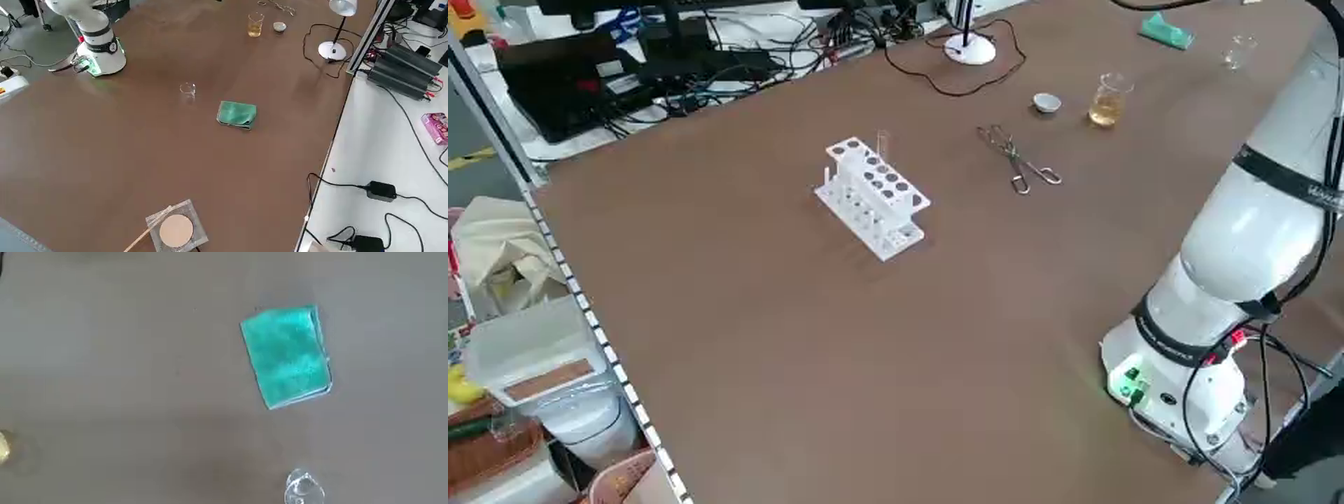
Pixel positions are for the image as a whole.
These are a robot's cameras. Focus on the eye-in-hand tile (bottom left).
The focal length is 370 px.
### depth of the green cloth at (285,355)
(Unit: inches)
23

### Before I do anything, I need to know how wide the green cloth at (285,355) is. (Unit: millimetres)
118

